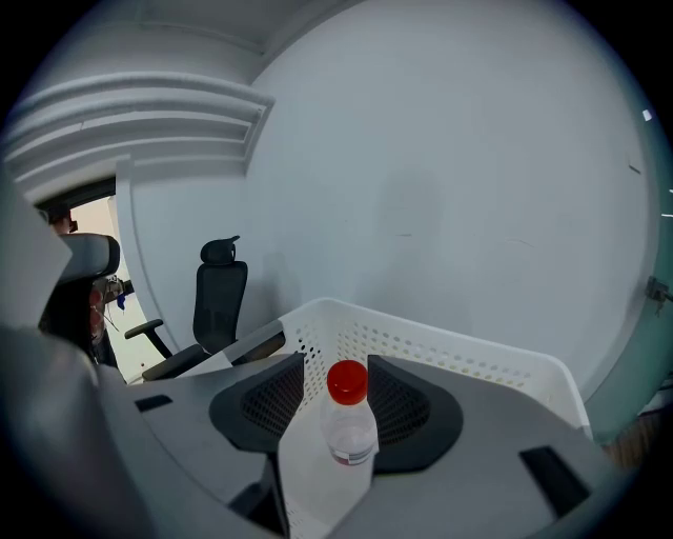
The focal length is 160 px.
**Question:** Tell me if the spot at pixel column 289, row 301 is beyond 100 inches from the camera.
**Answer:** nope

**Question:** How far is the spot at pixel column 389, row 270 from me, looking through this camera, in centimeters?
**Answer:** 68.8 centimeters

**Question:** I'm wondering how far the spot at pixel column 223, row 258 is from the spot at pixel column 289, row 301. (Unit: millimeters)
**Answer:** 640 millimeters

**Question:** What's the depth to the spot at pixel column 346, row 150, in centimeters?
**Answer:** 61.4 centimeters

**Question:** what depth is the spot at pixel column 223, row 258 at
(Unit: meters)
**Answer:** 0.790 meters

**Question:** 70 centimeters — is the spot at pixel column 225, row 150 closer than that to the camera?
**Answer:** nope

